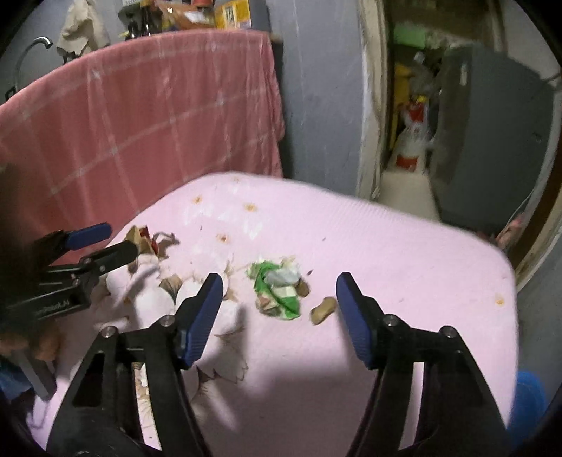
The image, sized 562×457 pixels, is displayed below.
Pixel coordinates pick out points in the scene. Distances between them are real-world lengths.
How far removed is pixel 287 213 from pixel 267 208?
0.076ft

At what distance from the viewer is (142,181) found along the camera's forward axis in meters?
0.27

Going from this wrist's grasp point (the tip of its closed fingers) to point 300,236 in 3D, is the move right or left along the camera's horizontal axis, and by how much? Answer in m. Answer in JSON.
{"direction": "right", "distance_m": 0.021}

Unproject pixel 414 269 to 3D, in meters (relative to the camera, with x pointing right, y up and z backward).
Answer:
(0.114, -0.038, -0.149)

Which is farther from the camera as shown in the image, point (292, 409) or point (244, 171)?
point (244, 171)

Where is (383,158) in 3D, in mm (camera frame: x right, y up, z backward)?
(312, 192, -558)

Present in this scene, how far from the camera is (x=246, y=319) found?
0.467 ft

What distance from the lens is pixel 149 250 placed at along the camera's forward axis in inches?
7.28

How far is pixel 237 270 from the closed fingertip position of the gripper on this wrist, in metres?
0.06

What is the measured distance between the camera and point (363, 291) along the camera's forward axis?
14.7cm

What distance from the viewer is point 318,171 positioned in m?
0.62

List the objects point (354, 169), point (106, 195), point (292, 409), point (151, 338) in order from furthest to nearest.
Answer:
point (354, 169), point (106, 195), point (292, 409), point (151, 338)

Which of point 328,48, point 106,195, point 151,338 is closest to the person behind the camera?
point 151,338

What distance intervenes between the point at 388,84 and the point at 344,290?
0.58m

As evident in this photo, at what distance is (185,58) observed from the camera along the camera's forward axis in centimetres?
23.6

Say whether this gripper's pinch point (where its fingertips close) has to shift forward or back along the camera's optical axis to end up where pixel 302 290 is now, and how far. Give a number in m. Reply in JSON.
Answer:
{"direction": "forward", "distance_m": 0.025}

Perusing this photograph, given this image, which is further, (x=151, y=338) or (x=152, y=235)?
(x=152, y=235)

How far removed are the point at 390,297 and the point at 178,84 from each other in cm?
36.7

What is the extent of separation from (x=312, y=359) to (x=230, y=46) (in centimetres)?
45.7

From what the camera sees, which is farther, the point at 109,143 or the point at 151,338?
the point at 109,143

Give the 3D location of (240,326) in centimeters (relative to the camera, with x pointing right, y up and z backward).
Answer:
(-2.5, -7.2, -13.7)

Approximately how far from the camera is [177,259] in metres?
0.19

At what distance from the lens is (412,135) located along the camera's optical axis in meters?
1.07

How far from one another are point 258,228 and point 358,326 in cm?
14.7

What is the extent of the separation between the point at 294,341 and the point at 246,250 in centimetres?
9.5

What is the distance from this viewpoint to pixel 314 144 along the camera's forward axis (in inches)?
22.51

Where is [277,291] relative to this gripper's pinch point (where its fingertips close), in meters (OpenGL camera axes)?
(-0.001, -0.008, -0.008)
